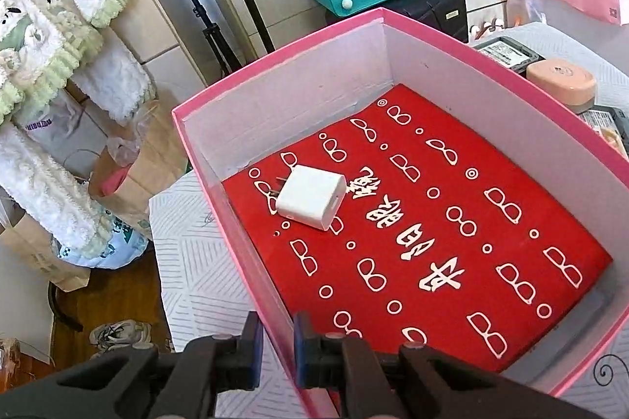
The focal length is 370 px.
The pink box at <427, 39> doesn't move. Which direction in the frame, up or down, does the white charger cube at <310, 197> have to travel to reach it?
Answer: Up.
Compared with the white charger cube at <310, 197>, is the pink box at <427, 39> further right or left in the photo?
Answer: Right.
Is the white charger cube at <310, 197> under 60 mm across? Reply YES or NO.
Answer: YES.
